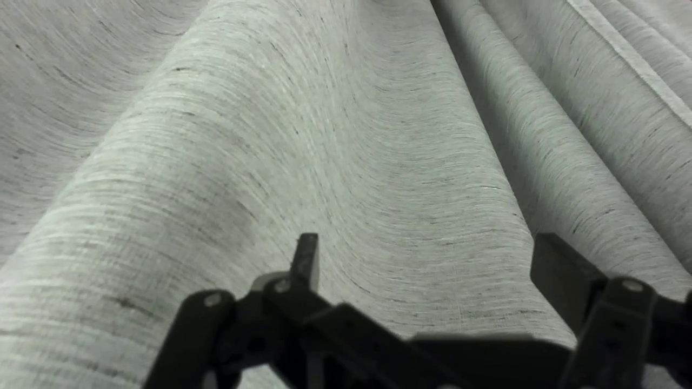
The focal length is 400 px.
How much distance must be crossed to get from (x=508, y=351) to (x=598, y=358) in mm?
18

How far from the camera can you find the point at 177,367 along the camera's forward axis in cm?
8.5

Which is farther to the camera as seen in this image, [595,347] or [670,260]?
[670,260]

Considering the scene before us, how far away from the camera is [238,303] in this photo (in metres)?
0.114

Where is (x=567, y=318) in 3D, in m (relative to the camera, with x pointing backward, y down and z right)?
(-0.134, 0.042, 0.074)

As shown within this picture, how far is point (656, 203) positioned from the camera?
14.62 inches

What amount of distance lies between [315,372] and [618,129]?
45.4 cm

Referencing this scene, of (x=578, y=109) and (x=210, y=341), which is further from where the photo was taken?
(x=578, y=109)

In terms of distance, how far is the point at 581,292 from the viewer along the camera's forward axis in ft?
0.416

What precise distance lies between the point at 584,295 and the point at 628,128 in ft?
1.217

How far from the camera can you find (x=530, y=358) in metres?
0.089

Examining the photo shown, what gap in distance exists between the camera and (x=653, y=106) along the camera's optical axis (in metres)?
0.388

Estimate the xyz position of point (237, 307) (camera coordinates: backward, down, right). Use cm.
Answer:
(-11.2, 3.2, -3.1)

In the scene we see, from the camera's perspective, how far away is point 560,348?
0.307 ft

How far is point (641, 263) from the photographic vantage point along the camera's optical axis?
1.060 ft

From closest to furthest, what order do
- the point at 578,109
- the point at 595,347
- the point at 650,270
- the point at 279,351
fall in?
the point at 595,347 < the point at 279,351 < the point at 650,270 < the point at 578,109
